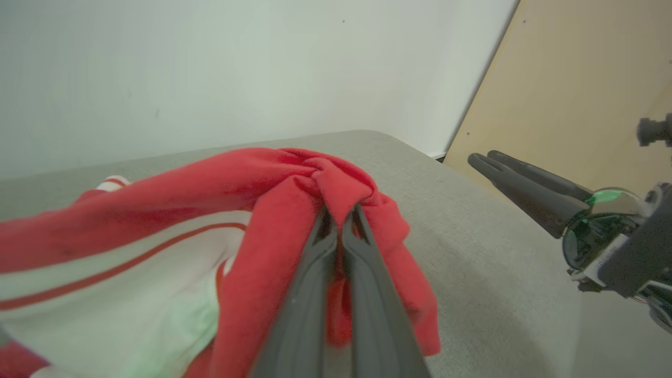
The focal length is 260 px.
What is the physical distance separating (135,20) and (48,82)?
0.139 metres

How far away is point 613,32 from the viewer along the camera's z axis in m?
0.651

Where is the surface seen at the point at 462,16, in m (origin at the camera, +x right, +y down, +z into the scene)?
(0.417, -0.534, 0.808)

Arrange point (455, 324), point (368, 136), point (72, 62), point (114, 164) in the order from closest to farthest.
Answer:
point (455, 324)
point (114, 164)
point (72, 62)
point (368, 136)

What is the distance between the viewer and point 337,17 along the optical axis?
540 millimetres

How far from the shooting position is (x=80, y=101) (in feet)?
1.143

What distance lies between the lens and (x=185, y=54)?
40.4cm

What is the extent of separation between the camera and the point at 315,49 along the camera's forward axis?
548mm

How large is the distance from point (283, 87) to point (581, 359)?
0.592 m

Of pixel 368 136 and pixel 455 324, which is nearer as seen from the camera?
pixel 455 324

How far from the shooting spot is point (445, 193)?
0.409 meters

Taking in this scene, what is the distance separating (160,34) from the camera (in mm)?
370

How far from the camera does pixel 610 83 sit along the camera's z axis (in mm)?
659

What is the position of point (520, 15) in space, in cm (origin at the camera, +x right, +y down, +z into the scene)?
(64.2, -57.1, 84.4)

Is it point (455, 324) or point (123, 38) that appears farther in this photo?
point (123, 38)

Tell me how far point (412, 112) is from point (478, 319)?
0.786 meters

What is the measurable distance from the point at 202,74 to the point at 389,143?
1.244 feet
